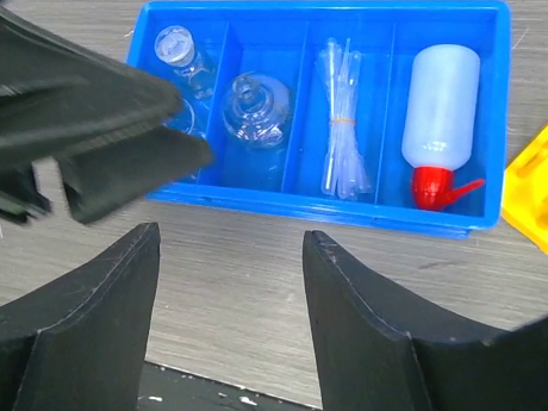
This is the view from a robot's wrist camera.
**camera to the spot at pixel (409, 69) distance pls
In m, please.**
I'd say 0.484 meters.

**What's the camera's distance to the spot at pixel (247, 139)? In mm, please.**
Somewhere near 458 millimeters.

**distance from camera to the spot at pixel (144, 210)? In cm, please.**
Depth: 51.1 centimeters.

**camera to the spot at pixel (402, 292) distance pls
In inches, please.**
I'd say 3.8 inches.

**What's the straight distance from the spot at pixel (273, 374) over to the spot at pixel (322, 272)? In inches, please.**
That's roughly 14.5 inches.

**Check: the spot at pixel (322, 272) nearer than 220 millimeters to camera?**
Yes

